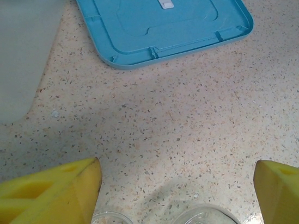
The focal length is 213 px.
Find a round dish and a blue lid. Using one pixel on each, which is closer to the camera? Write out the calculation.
Round dish: at (204, 214), depth ≈ 21.9 cm
Blue lid: at (158, 12), depth ≈ 31.0 cm
Compare the depths: 21.9 < 31.0
Closer: round dish
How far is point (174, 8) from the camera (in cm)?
32.0
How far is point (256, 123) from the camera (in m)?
0.278
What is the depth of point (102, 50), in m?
0.265
